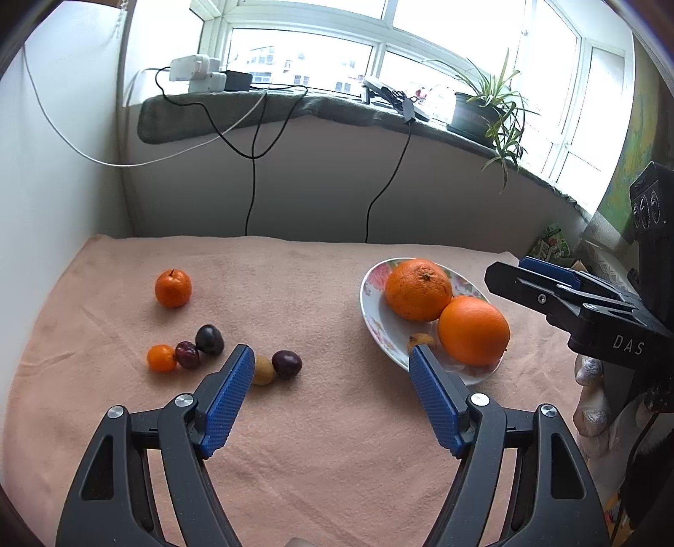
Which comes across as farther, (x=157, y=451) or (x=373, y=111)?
(x=373, y=111)

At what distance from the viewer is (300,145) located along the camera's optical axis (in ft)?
1.290

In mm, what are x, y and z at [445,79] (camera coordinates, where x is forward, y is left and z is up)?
(931, -579, 1023)

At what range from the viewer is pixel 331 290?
11.65 inches

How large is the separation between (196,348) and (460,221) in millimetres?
615

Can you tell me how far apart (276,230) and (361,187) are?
183 millimetres

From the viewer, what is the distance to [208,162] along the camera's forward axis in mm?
375

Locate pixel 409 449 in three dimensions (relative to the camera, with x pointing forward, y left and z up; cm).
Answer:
(16.9, -6.2, -13.6)

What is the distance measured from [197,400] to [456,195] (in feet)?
1.999

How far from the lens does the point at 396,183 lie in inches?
18.78

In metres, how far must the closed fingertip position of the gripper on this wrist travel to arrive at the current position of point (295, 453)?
0.099

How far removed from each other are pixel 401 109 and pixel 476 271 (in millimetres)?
379

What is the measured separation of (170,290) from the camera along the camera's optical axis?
21.8cm

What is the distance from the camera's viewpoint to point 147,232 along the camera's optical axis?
0.431 metres

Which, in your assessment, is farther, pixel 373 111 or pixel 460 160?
pixel 460 160

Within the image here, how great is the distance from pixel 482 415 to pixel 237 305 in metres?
0.238

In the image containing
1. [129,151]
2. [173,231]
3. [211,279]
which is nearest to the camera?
[211,279]

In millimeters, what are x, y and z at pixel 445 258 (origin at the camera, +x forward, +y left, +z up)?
(401, -189, 35)

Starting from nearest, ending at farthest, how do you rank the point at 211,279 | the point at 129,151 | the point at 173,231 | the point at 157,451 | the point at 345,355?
the point at 157,451, the point at 345,355, the point at 211,279, the point at 129,151, the point at 173,231

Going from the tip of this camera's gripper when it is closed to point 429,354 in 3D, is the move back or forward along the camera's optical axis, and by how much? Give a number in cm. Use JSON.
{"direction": "back", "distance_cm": 3.4}

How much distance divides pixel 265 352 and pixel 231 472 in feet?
0.366

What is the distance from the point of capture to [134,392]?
0.156 meters

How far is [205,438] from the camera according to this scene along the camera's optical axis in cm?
6.0

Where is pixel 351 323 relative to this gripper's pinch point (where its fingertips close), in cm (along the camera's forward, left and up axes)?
(13.4, -2.1, -1.0)

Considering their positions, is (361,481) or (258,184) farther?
(258,184)

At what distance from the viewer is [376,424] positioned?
18.5cm

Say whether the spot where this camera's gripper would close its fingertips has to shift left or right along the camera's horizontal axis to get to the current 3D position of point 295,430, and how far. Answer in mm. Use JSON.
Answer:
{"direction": "left", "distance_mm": 27}
